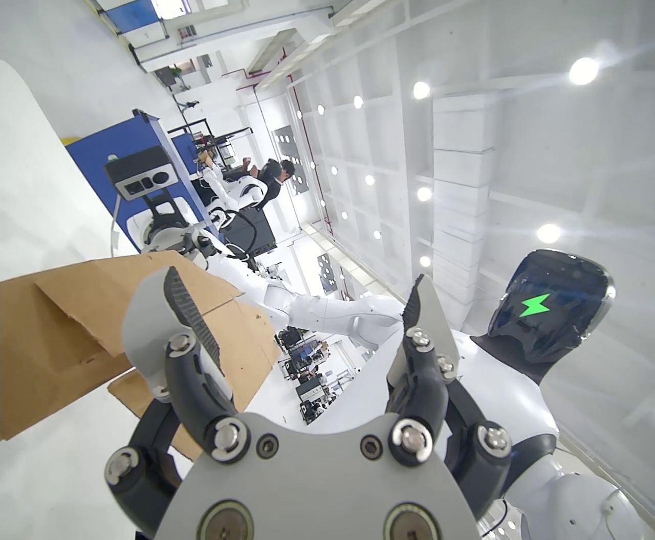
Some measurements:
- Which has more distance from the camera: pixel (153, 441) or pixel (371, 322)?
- Pixel (371, 322).
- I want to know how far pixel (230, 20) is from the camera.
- 441.0 cm.
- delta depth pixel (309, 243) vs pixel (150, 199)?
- 674.7 cm.
